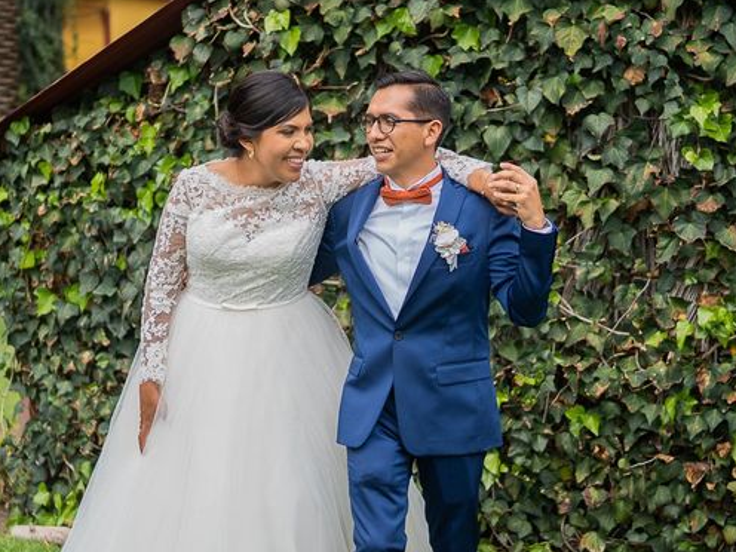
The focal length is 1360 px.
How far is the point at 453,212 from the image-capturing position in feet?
13.7

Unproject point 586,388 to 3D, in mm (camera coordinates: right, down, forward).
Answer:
(863, 442, 5385)

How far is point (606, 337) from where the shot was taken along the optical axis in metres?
5.39

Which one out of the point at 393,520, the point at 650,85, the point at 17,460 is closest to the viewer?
the point at 393,520

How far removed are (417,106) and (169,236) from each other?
0.95 meters

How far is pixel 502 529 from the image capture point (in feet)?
18.3

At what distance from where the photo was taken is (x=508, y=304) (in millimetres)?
4138

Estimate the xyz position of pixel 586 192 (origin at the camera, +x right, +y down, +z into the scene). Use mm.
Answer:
(860, -330, 5360)

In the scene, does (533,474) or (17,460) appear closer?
(533,474)

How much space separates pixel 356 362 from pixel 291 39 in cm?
188

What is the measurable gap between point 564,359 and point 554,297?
253 mm

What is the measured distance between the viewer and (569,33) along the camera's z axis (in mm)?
5278

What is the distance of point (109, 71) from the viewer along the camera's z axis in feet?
20.1

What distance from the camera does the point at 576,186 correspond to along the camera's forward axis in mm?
5370

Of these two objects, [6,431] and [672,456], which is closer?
[672,456]

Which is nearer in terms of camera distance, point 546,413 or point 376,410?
point 376,410

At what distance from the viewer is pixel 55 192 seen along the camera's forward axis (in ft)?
20.5

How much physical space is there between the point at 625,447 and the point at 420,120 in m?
1.86

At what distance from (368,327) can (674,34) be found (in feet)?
6.05

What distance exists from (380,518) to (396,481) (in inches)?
5.1

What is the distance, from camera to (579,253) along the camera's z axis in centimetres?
541

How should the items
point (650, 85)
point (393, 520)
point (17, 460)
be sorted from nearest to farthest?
1. point (393, 520)
2. point (650, 85)
3. point (17, 460)

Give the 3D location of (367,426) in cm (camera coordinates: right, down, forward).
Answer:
(0, 46, 415)
